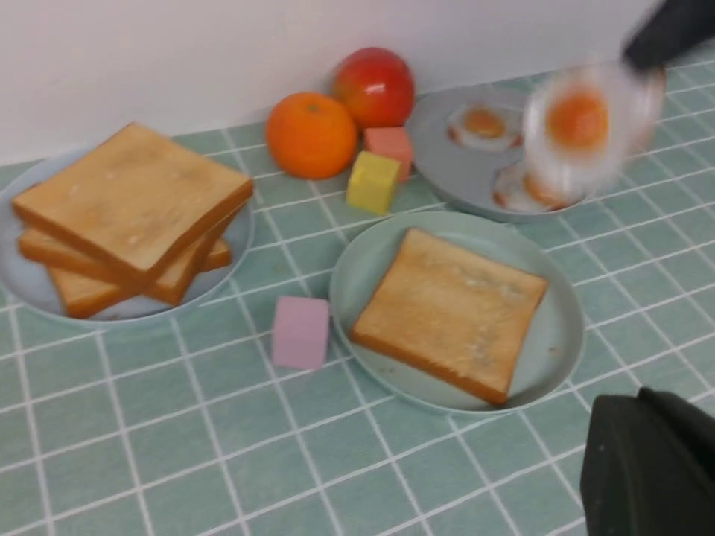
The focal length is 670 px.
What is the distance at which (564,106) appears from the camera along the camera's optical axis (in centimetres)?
40.1

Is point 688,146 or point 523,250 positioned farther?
point 688,146

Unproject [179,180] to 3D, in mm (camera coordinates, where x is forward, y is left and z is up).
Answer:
(502, 131, 65)

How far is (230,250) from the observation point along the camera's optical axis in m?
0.527

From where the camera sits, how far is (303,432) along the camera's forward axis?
44.6 centimetres

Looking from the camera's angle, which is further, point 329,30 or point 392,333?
point 329,30

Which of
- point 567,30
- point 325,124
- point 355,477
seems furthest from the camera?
point 567,30

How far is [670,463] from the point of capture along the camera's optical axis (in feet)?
0.303

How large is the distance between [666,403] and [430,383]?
0.367 metres

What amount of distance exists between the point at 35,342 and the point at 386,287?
0.246 m

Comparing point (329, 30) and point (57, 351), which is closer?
point (57, 351)

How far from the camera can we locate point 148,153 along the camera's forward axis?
0.512 m

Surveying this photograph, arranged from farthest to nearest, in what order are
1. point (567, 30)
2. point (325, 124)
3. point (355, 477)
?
point (567, 30) > point (325, 124) > point (355, 477)

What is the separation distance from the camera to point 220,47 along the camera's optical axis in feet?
1.930

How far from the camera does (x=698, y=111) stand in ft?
2.653

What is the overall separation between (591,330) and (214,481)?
312 mm

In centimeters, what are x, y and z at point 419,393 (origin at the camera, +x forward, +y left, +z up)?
(46.6, -4.3, -8.8)

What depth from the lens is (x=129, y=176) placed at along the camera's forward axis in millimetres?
496

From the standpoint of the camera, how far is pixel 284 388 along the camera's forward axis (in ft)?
1.521

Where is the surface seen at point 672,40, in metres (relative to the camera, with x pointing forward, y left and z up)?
(0.360, -0.169, 0.122)

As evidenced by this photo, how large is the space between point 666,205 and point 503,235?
0.678ft

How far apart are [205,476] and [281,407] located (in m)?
0.067

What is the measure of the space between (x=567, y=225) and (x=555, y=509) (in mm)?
289
